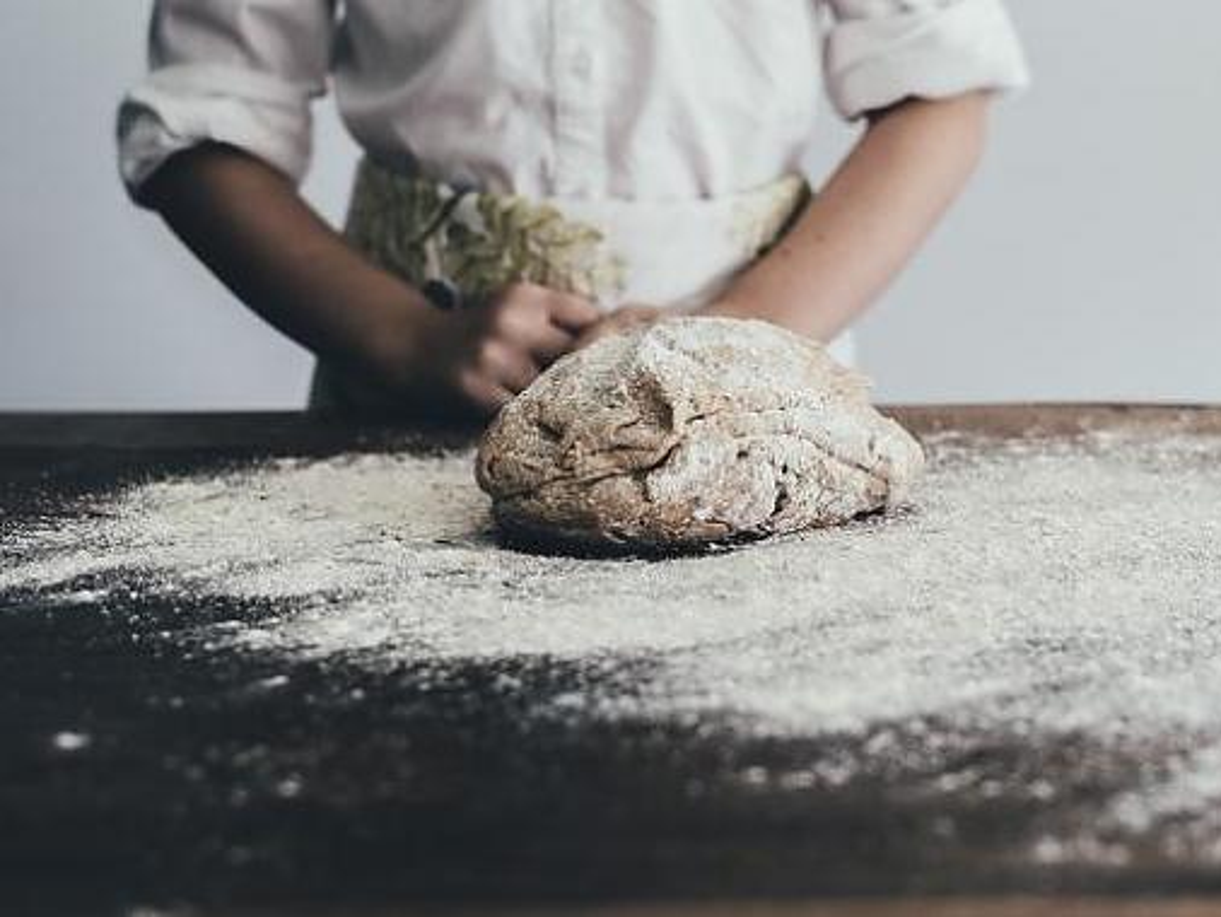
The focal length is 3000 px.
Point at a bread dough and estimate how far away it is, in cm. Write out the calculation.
Pixel: (691, 440)
Edge pixels: (478, 450), (903, 430)
Size in pixels = sqrt((903 - 478)^2 + (450 - 430)^2) = 425 px
Physical size: about 24.0 cm
Depth = focal length * physical size / size in pixels = 3000 * 24.0 / 425 = 169.4 cm
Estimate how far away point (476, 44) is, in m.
2.104
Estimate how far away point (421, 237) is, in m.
2.127
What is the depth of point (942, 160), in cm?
217.7
